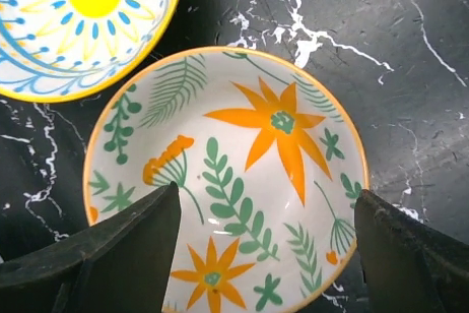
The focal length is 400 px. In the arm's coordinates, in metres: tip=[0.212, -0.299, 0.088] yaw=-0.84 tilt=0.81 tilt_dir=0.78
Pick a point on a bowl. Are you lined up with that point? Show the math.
Bowl: at (260, 148)
Where the gripper would land if lowered straight down: (273, 177)
Error right in the picture ≈ -0.006 m
Error up in the picture ≈ 0.015 m
Picture right, in the arm's axes = (cos(yaw), sin(yaw)) = (cos(-0.84), sin(-0.84)) = (0.667, -0.745)
Picture up, in the arm's axes = (-sin(yaw), cos(yaw)) = (0.745, 0.667)
Move = error right * picture right + error up * picture up = -0.006 * (0.667, -0.745) + 0.015 * (0.745, 0.667) = (0.007, 0.014) m
Target = tip + move = (0.212, -0.299) + (0.007, 0.014) = (0.219, -0.285) m
Length of the move = sqrt(0.007^2 + 0.014^2) = 0.016 m
Lined up (within 0.02 m)? 0.016 < 0.02, so yes
